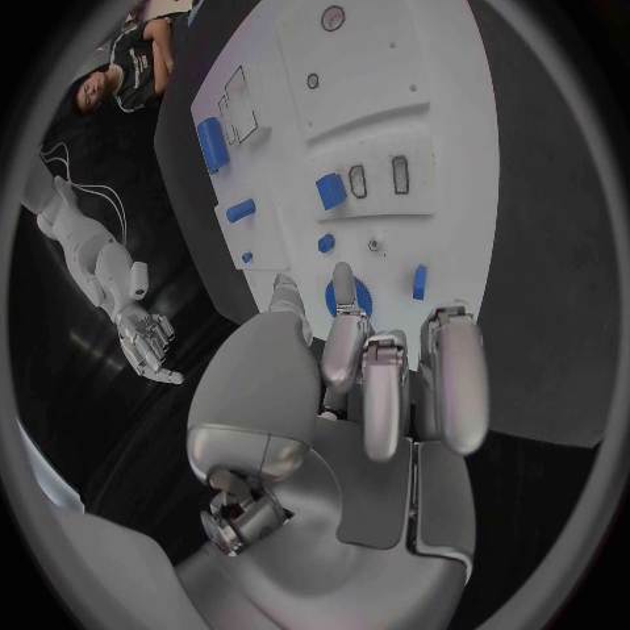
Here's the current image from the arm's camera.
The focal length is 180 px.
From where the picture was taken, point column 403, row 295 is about 17.0 centimetres away.
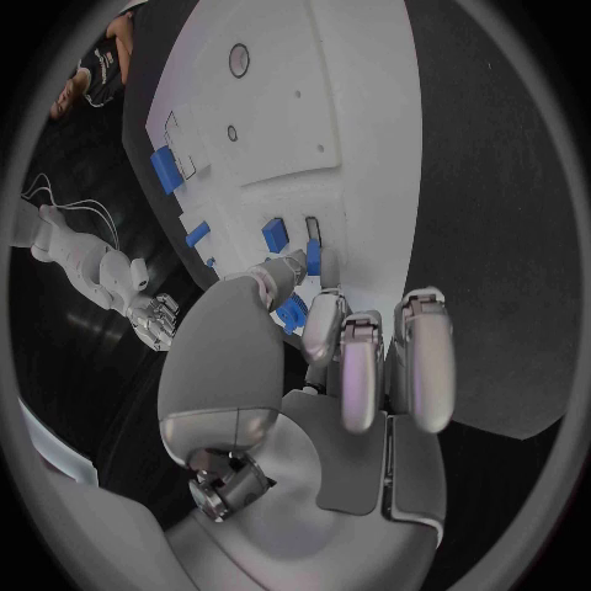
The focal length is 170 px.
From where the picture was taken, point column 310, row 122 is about 8.2 centimetres away.
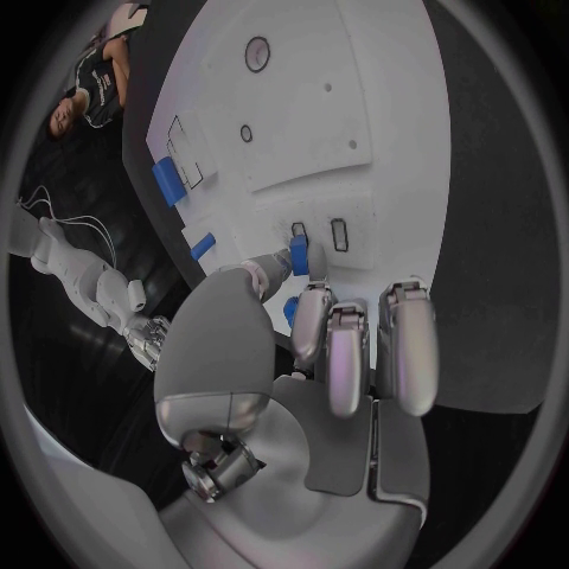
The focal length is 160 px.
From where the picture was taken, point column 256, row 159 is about 11.7 centimetres away.
